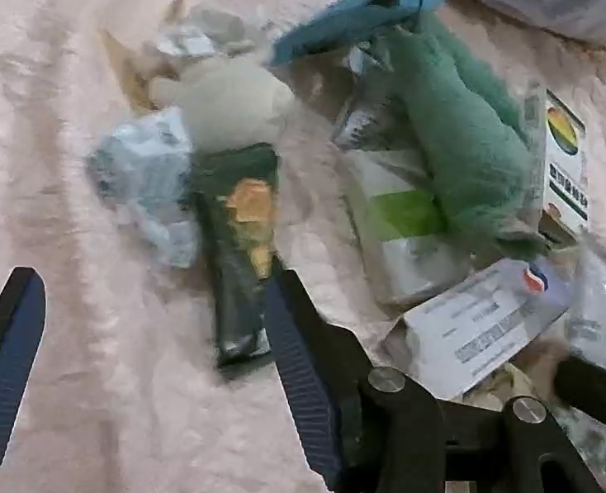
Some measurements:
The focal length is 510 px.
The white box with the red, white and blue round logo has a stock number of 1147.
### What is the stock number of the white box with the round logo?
1147

### depth from camera for the blue packet at x=366, y=9
Give it in centimetres. Just the number.
22.7

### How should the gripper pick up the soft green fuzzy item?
Close the jaws gently around its plump middle and lift it slowly clear of the packets around it.

### The dark green snack wrapper at x=243, y=248 is how far from the camera, in centimetres? Just the number.
19.0

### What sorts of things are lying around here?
Wrappers, packets, printed boxes and soft fuzzy items

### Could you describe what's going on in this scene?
A jumble of packets, small boxes and soft fuzzy items is spread over a pale pink, fluffy-looking surface. Dark gripper jaws reach in from the bottom and left edges, and the picture is a little blurry.

### How far back from the lens is the point at x=466, y=125, in centimetres? Just the number.
22.3

